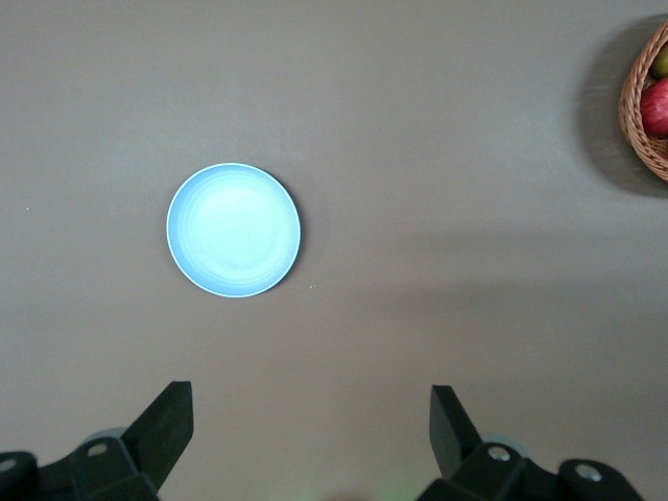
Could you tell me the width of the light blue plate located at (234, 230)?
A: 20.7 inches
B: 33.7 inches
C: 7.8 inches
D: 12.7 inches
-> C
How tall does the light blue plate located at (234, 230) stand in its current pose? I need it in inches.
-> 0.7 inches
